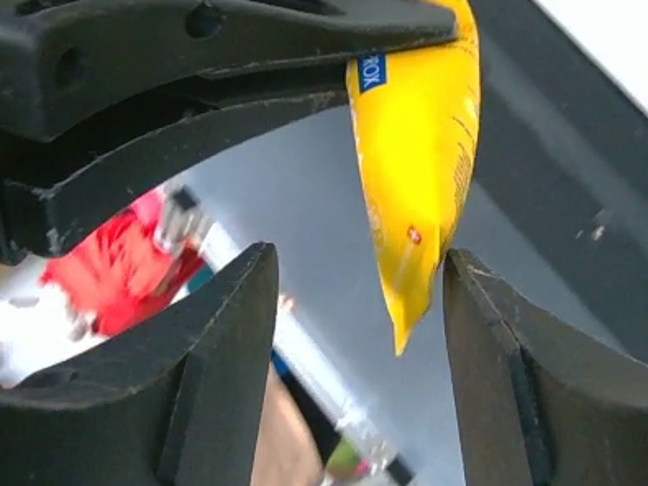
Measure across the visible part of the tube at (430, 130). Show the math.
Actual size ~ 3.2 cm
Edge pixels: (353, 130), (479, 130)
Size in the image = 479 - 353 = 126 px
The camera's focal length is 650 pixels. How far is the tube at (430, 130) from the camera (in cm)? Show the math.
Depth = focal length * actual size / size in the image = 650 * 3.2 / 126 = 16.5 cm
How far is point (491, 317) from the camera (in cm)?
9.6
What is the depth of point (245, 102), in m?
0.16
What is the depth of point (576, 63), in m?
0.39
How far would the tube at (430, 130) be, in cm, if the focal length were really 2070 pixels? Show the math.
Depth = focal length * actual size / size in the image = 2070 * 3.2 / 126 = 52.6 cm
